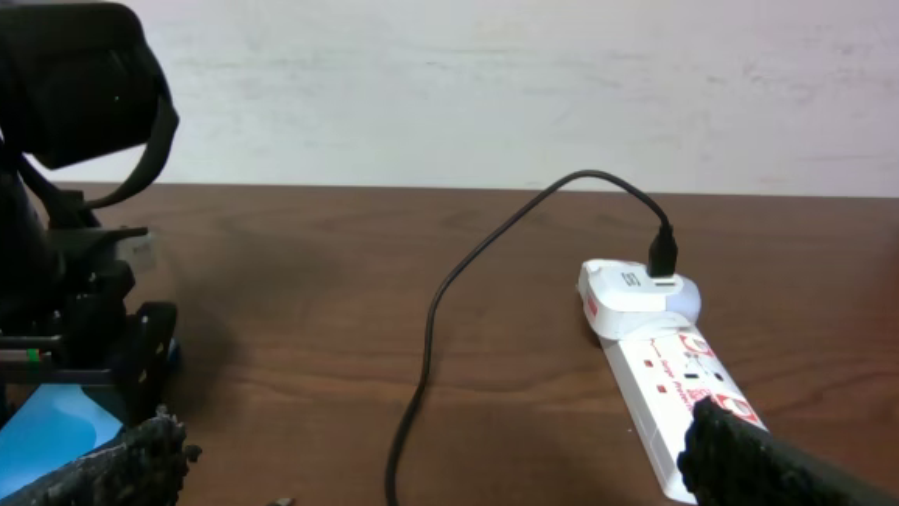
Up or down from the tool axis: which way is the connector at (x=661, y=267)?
down
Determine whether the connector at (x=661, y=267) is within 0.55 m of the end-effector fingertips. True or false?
true
